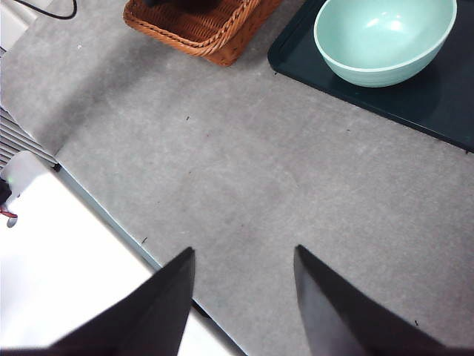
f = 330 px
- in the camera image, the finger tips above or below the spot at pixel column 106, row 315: above
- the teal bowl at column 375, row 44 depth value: 35.7cm
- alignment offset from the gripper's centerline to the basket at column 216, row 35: 2.9cm to the left and 8.4cm up
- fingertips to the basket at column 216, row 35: 30.8cm
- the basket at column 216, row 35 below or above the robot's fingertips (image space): above
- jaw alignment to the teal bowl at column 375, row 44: 14.1cm to the right and 7.5cm up
